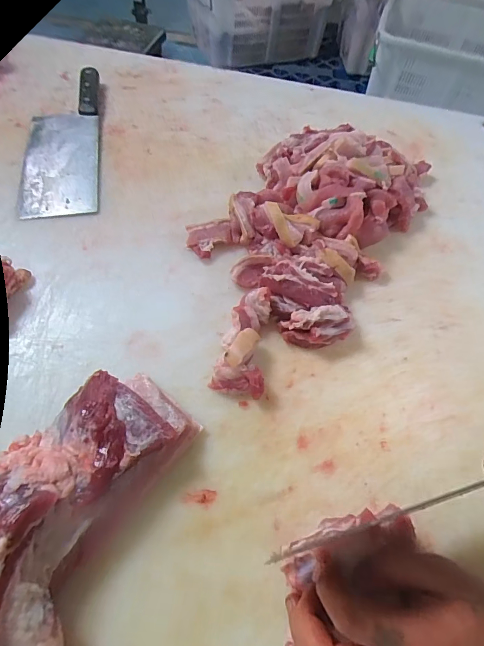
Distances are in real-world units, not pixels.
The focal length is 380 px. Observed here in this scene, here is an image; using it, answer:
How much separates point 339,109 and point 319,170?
288 mm

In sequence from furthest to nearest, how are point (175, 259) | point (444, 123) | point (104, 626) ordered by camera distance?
point (444, 123) > point (175, 259) > point (104, 626)

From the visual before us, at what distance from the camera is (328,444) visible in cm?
36.0

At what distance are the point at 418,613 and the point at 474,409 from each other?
0.224m

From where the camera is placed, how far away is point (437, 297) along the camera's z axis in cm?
46.3

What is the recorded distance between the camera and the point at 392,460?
1.161 ft

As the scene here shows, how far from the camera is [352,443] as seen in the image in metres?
0.363

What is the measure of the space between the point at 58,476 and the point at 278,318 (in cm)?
25.8

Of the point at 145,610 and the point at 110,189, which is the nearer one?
the point at 145,610

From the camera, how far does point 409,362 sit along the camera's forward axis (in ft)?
1.354

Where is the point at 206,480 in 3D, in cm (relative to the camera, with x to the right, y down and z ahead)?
(-3.1, 13.9, 33.2)

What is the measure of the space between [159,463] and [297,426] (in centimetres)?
13.3

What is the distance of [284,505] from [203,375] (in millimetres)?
142

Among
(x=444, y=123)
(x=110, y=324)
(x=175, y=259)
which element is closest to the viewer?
(x=110, y=324)

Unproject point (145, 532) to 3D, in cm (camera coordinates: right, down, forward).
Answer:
(-7.7, 16.8, 30.3)

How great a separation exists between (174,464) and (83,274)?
0.246 m

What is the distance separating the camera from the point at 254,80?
2.370ft

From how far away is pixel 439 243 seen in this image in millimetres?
515

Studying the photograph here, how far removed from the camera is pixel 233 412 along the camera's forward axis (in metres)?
0.367

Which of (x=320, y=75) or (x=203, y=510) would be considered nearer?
(x=203, y=510)

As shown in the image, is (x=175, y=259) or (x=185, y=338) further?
(x=175, y=259)

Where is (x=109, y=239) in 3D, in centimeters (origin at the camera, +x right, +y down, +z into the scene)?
(-16.9, -10.6, 48.1)

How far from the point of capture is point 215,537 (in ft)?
1.017
